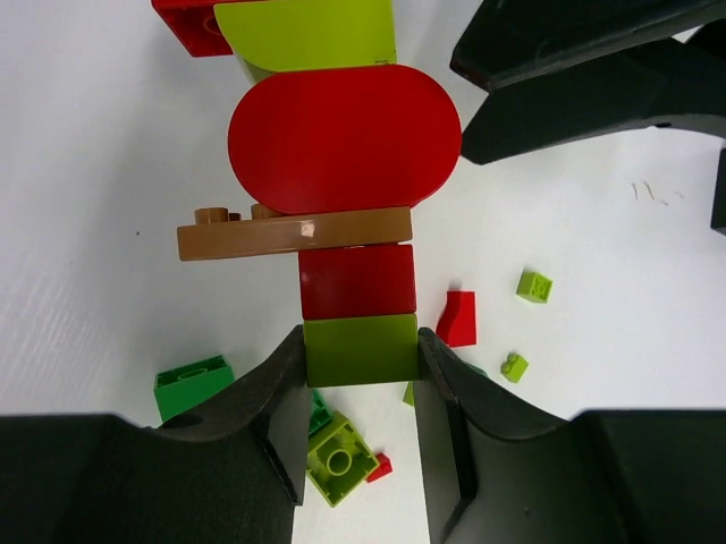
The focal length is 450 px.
Estimate the distance that separates point (1, 384) and point (634, 291). Use cm. Reply in plain English. My estimate is 39.4 cm.
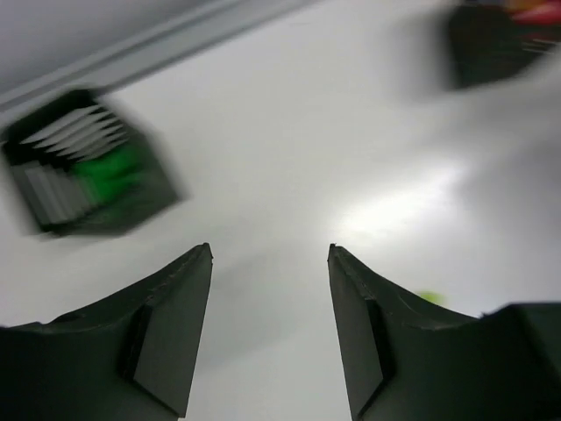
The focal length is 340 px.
Estimate the distance that separates point (141, 119) and point (433, 131). Use cm. Reply in plain English. My estimate is 28.2 cm.
